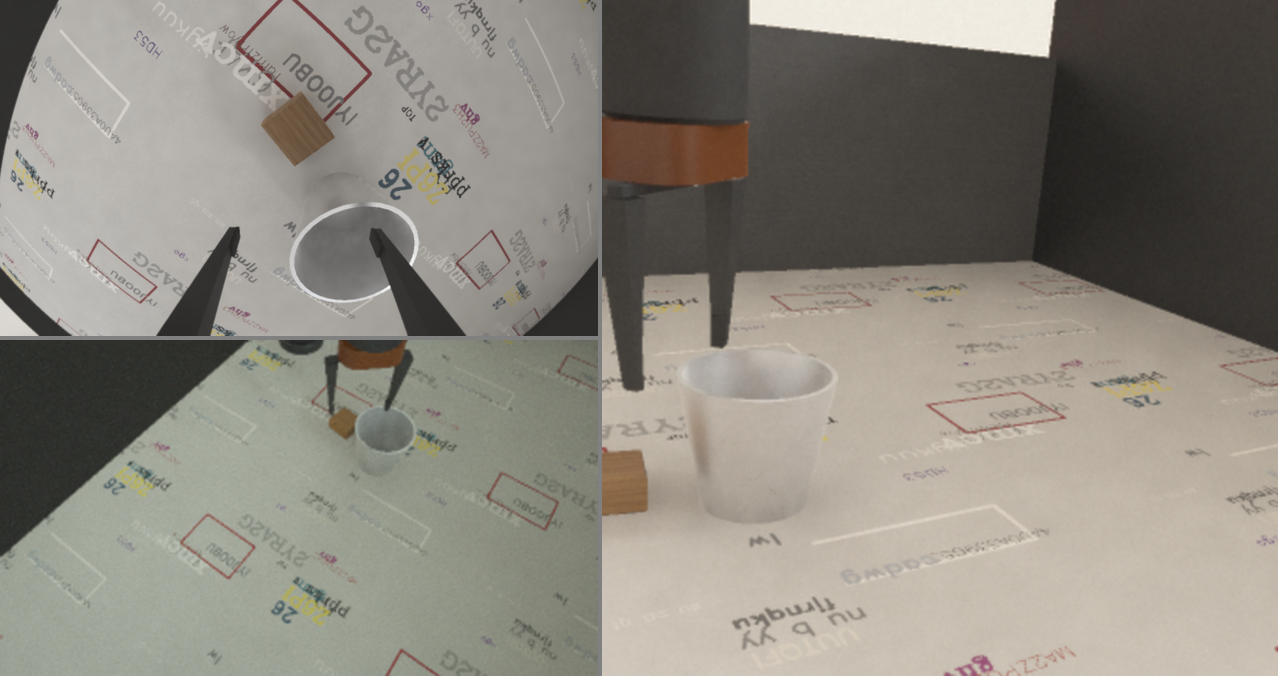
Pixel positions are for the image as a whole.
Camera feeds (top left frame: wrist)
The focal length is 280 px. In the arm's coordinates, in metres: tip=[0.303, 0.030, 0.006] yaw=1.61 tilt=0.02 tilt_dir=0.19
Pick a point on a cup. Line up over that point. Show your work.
Cup: pixel (344, 239)
Where the gripper would land: (300, 174)
Gap right in the image ~ 0.042 m
Gap up in the image ~ -0.058 m
Image right, in the arm's axes = (cos(yaw), sin(yaw)) = (cos(1.61), sin(1.61)) = (-0.039, 0.999)
Image up, in the arm's axes = (-sin(yaw), cos(yaw)) = (-0.999, -0.039)
Move = gap right * image right + gap up * image up = 0.042 * (-0.039, 0.999) + (-0.058) * (-0.999, -0.039) = (0.056, 0.044) m
Goal = tip + move = (0.303, 0.030) + (0.056, 0.044) = (0.359, 0.074) m
Length of the move = sqrt(0.056**2 + 0.044**2) = 0.071 m
Lined up before the move (within 0.02 m)? 0.071 >= 0.02, so no
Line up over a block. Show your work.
Block: pixel (297, 128)
Where the gripper would land: (300, 174)
Gap right in the image ~ -0.005 m
Gap up in the image ~ 0.045 m
Image right, in the arm's axes = (cos(yaw), sin(yaw)) = (cos(1.61), sin(1.61)) = (-0.039, 0.999)
Image up, in the arm's axes = (-sin(yaw), cos(yaw)) = (-0.999, -0.039)
Move = gap right * image right + gap up * image up = -0.005 * (-0.039, 0.999) + 0.045 * (-0.999, -0.039) = (-0.045, -0.007) m
Goal = tip + move = (0.303, 0.030) + (-0.045, -0.007) = (0.258, 0.023) m
Length of the move = sqrt((-0.045)**2 + (-0.007)**2) = 0.046 m
Lined up before the move (within 0.02 m)? 0.046 >= 0.02, so no
